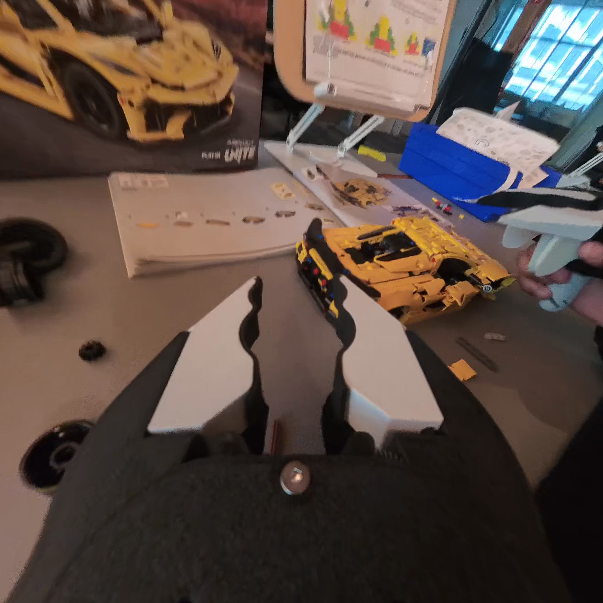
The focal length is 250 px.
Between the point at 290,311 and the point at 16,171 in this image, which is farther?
the point at 16,171

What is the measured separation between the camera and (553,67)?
434.7 cm

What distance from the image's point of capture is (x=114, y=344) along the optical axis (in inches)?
7.06

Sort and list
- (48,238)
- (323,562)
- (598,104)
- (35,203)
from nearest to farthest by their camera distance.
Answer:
1. (323,562)
2. (48,238)
3. (35,203)
4. (598,104)

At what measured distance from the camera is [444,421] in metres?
0.064

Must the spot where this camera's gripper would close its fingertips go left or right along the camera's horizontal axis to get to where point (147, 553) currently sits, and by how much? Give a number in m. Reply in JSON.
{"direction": "left", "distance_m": 0.025}

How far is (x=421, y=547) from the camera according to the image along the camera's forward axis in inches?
1.63

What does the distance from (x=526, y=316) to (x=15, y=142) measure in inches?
23.98

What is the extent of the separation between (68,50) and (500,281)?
0.521 metres

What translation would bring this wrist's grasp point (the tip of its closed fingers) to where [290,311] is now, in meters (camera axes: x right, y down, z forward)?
(-0.011, 0.024, 0.085)

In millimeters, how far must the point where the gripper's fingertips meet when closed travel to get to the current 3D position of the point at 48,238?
215

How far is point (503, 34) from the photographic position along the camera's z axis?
4.297 meters

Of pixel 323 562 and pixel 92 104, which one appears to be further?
pixel 92 104

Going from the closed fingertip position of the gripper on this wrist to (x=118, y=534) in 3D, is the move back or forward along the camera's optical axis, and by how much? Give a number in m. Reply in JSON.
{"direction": "back", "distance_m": 0.110}

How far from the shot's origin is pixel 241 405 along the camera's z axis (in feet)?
0.223

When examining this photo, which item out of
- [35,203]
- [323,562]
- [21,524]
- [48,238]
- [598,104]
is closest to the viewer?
[323,562]

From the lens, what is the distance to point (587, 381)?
0.875ft

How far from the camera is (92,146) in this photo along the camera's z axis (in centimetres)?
29.4

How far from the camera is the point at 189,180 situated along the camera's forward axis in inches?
13.93

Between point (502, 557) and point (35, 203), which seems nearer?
point (502, 557)

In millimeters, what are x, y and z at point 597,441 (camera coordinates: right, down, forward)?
(234, 111, 199)

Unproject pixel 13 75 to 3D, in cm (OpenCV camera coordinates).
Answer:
(-26.3, -20.6, 23.1)

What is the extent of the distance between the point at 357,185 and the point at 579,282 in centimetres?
35.0

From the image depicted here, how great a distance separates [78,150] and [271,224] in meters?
0.231

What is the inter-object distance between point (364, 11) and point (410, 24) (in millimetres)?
99

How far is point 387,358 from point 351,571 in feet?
0.173

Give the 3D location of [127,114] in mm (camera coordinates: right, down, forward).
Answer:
(-204, -219, 296)
